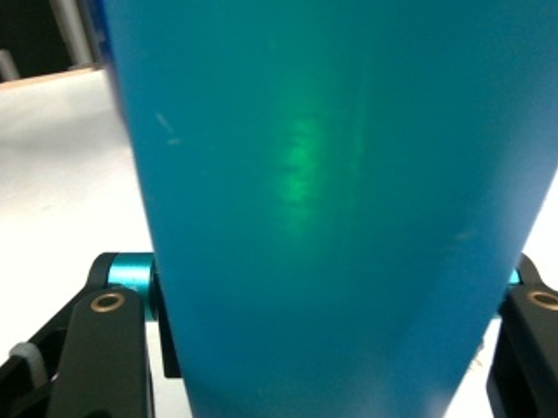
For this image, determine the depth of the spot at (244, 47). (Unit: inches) 1.5 in
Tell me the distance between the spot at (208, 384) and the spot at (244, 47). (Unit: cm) 6.0 cm
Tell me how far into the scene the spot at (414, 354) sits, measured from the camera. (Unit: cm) 6.1 cm
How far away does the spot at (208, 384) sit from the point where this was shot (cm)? 7.0 cm
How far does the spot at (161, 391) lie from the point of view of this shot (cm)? 18.0 cm
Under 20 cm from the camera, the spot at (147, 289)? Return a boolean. True
